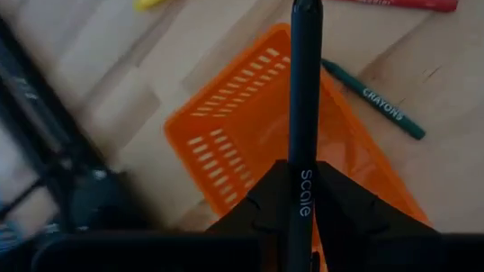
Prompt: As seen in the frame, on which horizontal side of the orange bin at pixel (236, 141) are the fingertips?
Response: right

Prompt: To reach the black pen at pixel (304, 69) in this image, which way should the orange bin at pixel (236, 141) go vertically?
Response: up

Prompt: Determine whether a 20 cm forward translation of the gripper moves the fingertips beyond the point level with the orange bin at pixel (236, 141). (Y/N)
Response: Y

